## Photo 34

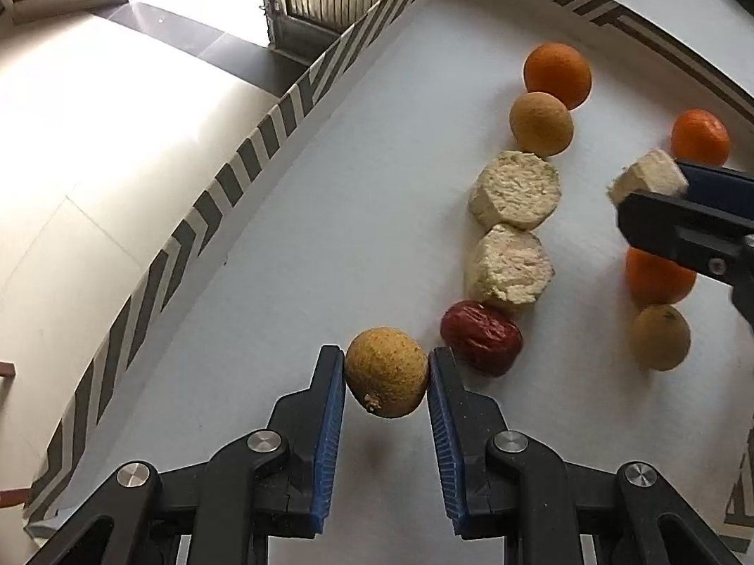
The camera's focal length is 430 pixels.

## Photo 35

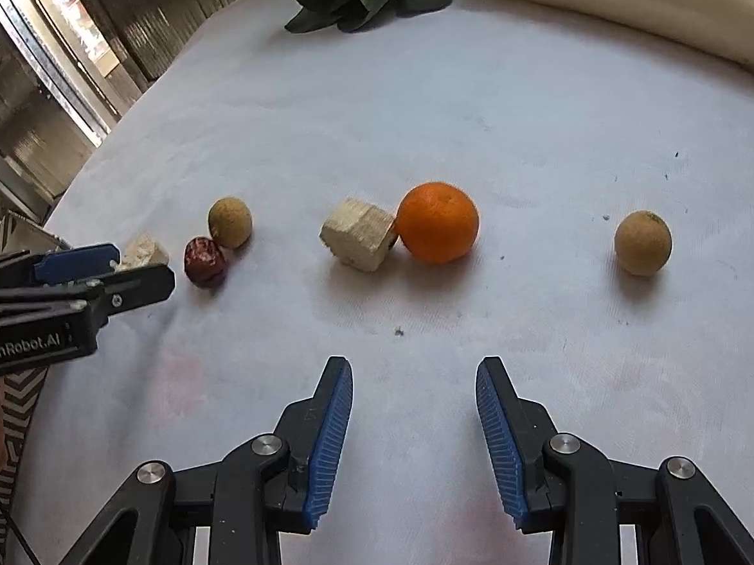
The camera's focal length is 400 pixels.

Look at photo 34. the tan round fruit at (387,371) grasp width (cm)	2.2
